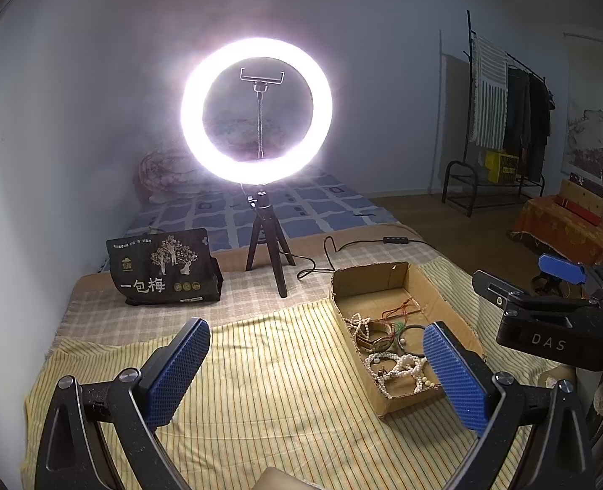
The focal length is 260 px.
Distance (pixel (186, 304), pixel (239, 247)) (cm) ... 26.0
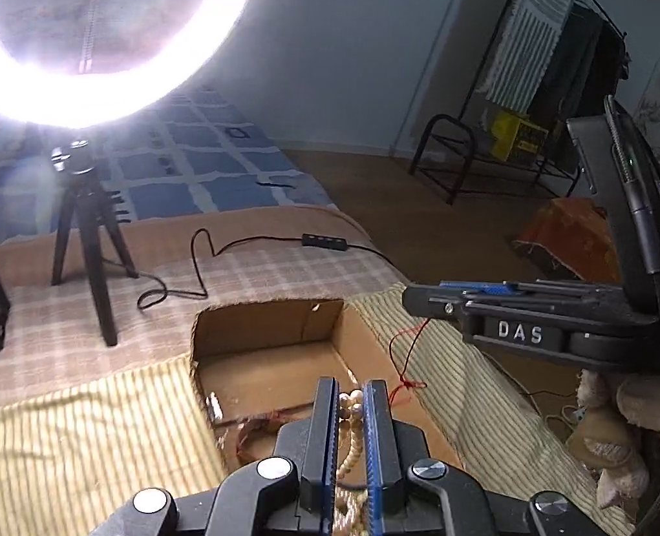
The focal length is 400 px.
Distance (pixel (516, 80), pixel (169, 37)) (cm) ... 201.4
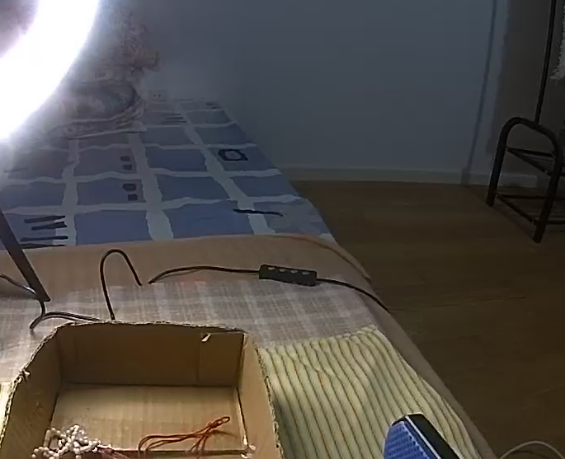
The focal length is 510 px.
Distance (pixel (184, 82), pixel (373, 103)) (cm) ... 72.6
